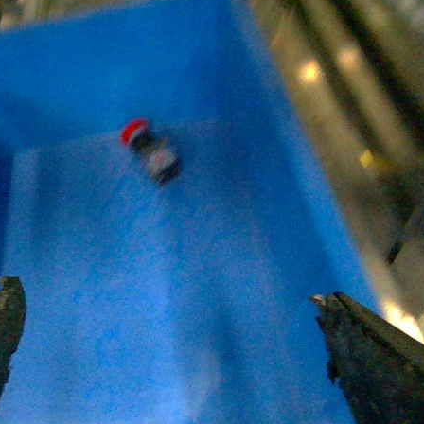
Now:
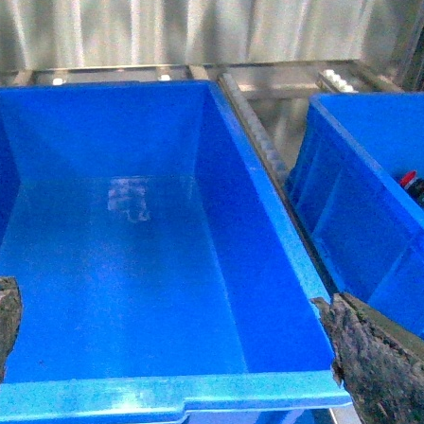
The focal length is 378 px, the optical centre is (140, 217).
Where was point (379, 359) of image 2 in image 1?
on the gripper
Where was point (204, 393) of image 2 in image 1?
out of view
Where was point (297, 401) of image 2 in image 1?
out of view
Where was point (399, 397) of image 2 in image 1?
on the gripper
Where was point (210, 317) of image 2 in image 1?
hidden
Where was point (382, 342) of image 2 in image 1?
on the gripper
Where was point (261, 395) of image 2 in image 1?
out of view
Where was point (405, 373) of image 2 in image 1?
on the gripper
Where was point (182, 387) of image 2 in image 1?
out of view
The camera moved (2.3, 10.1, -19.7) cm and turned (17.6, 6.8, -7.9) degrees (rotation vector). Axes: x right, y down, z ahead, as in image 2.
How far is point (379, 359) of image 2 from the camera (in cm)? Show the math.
Same point in image 1: it moves with the camera, so can't triangulate
Depth by eye ≈ 8.0 cm
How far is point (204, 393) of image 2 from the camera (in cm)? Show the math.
Same point in image 1: out of view, so can't triangulate
Depth by eye ≈ 22.2 cm
